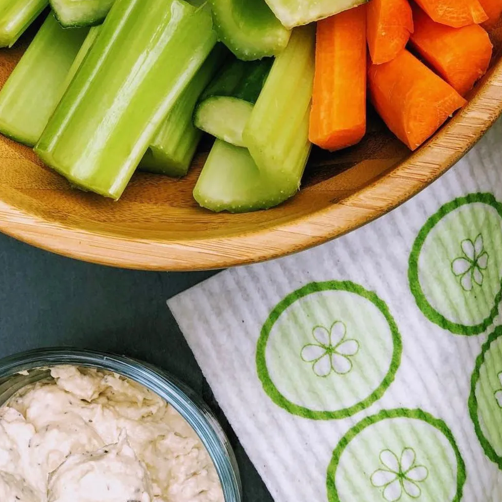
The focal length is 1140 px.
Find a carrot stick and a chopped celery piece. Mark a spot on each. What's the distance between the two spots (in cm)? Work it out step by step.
Carrot stick: pixel (340, 81), depth ≈ 33.3 cm
Chopped celery piece: pixel (285, 112), depth ≈ 33.7 cm
Difference in the image plane ≈ 1.8 cm
Depth difference = 33.7 - 33.3 = 0.4 cm
Distance = √(difference in the image plane² + depth difference²) = √(1.8² + 0.4²) = 1.8 cm
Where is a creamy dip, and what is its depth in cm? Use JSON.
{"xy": [94, 479], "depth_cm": 37.5}
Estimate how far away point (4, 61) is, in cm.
36.1
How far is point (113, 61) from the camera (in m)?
0.336
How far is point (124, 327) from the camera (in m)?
0.422
